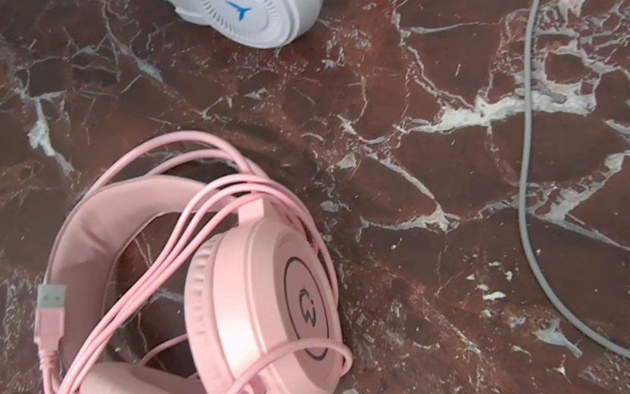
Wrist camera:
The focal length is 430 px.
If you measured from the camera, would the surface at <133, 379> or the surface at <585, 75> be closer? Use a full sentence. From the camera's viewpoint, the closer of the surface at <133, 379> and the surface at <585, 75> is the surface at <133, 379>.
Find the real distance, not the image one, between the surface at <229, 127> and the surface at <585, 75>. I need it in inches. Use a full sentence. The direct distance between the surface at <229, 127> and the surface at <585, 75> works out to 9.7 in.
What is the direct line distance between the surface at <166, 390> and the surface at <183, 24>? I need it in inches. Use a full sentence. The actual distance between the surface at <166, 390> and the surface at <183, 24> is close to 11.2 in.
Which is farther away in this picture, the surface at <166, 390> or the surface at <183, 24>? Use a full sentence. For the surface at <166, 390> versus the surface at <183, 24>, the deeper object is the surface at <183, 24>.
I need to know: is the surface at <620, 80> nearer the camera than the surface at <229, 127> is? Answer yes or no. Yes
